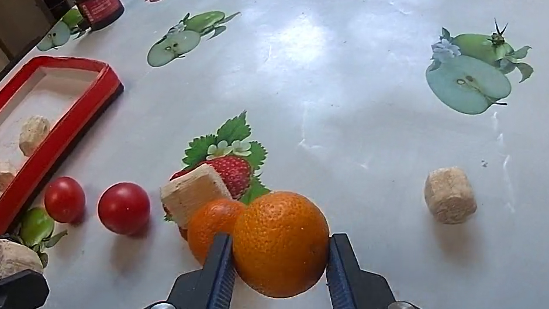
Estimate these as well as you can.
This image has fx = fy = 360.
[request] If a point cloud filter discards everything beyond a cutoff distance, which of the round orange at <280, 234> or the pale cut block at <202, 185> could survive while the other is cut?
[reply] the round orange
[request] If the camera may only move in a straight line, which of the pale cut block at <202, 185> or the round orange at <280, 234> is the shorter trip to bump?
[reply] the round orange
